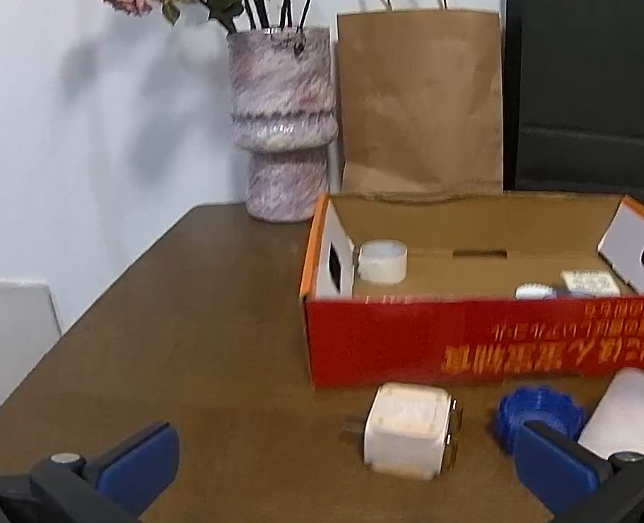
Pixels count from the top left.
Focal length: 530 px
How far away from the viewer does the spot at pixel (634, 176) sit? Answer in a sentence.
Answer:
The spot at pixel (634, 176) is at a depth of 567 mm.
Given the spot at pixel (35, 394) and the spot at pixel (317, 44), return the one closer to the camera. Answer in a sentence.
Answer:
Checking the spot at pixel (35, 394) against the spot at pixel (317, 44), the one with less depth is the spot at pixel (35, 394).
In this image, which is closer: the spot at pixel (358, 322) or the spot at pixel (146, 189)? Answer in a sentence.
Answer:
Of the spot at pixel (358, 322) and the spot at pixel (146, 189), the camera is closer to the spot at pixel (358, 322).
